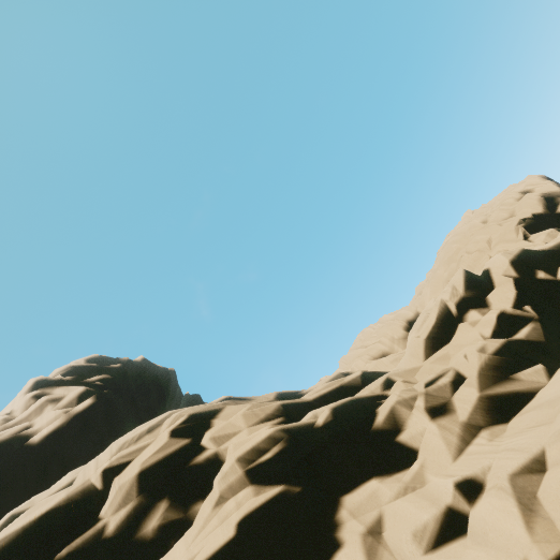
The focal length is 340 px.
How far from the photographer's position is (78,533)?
11.1 metres

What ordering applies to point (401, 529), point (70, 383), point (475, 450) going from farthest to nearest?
point (70, 383)
point (475, 450)
point (401, 529)

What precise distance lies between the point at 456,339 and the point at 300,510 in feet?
26.9

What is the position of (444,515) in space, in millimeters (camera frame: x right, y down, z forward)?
(3650, 5183, 7376)

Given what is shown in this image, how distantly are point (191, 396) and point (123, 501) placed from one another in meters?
48.3

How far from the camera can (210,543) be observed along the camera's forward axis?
869 centimetres

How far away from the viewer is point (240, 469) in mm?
10090

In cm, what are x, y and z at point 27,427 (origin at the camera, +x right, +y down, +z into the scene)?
(-2080, 1225, 3020)

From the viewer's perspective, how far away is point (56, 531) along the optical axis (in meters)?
11.3

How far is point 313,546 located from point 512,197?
25054mm

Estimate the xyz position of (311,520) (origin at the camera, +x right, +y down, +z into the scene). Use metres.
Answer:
(0.86, 6.21, 8.88)

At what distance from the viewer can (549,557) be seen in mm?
5648

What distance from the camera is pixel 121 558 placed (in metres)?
10.4

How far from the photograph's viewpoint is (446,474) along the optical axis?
27.0 feet

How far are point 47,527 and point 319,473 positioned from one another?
28.9ft

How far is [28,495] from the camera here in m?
24.8

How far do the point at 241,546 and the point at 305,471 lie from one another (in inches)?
91.6

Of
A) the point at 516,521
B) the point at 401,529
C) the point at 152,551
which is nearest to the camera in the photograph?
the point at 516,521

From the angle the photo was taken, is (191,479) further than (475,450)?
Yes

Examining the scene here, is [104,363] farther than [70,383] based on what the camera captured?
Yes

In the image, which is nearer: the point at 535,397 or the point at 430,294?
the point at 535,397

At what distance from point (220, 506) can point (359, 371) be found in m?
7.77

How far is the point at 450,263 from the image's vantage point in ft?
77.6
